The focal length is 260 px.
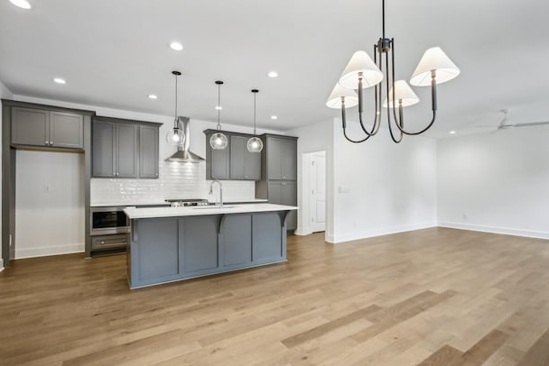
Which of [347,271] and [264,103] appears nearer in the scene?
[347,271]

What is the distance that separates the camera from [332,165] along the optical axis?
18.2 feet

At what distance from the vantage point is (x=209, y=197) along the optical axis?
229 inches

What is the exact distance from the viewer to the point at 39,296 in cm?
286

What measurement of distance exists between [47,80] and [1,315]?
9.75ft

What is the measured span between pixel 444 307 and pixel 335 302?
109cm

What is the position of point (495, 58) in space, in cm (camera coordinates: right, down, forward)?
(248, -140, 295)

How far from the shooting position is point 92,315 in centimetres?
244

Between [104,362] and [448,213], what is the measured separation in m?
8.60

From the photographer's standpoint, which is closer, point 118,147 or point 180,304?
point 180,304

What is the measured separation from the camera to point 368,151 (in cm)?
621

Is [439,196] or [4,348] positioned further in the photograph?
[439,196]

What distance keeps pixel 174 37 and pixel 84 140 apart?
2963mm

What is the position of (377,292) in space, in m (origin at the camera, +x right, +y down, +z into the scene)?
(1.20, 1.27, 3.01)

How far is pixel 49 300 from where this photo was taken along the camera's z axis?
2755mm

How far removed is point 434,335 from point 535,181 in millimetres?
6299

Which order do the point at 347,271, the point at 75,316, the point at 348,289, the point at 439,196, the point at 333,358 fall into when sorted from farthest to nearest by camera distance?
1. the point at 439,196
2. the point at 347,271
3. the point at 348,289
4. the point at 75,316
5. the point at 333,358

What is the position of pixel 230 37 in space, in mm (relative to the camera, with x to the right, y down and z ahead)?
(-432, -1435, 2574)

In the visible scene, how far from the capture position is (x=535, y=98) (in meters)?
4.32

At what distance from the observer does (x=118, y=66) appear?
125 inches

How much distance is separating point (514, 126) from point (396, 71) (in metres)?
3.83

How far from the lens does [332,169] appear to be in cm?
556

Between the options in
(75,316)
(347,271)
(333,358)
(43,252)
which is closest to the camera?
(333,358)
